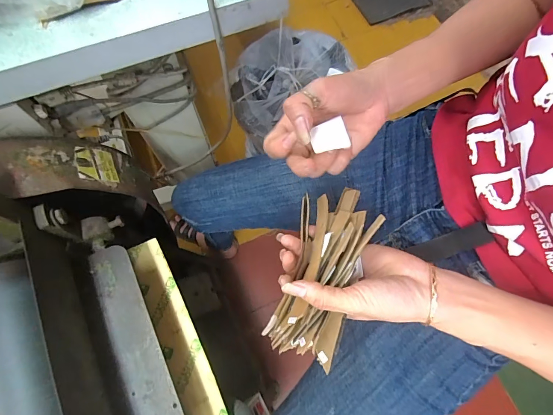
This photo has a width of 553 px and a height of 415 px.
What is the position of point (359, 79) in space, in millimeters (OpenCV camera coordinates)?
(71, -110, 283)

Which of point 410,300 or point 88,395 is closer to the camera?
point 410,300

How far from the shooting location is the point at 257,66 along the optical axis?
39.69 inches

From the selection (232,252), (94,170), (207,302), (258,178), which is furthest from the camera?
(232,252)

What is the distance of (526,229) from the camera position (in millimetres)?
282

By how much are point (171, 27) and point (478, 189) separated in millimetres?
346

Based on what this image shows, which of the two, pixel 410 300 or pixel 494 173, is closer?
pixel 410 300

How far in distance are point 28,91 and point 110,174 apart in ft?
0.395

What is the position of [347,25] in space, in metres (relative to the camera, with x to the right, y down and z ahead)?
(0.285, -0.734, 1.331)

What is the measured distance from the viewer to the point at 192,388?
0.452 m

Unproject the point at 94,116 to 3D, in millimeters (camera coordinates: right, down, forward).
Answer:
(-267, -133, 482)

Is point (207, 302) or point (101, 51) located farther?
point (207, 302)

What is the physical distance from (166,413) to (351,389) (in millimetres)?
221

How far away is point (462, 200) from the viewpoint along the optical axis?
342mm

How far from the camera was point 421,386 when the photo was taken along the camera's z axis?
0.382m

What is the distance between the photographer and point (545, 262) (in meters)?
0.271

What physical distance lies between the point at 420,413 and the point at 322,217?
10.85 inches

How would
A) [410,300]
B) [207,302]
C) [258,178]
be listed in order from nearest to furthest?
[410,300] < [258,178] < [207,302]

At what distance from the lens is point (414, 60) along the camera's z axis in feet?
1.027

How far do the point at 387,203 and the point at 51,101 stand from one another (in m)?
0.450

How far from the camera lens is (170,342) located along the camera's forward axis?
1.530ft

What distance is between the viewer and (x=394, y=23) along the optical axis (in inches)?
54.00

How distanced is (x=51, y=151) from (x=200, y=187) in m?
0.220
